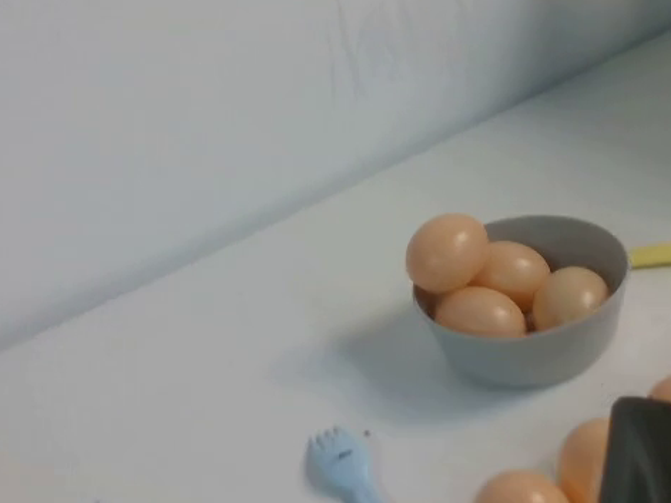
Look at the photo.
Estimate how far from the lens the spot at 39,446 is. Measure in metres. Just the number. 0.589
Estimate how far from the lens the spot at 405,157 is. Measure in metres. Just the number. 0.795
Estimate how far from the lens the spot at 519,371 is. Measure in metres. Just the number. 0.476
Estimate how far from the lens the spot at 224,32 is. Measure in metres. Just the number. 0.663
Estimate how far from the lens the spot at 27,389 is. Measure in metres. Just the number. 0.656
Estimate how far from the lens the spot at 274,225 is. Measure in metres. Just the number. 0.763
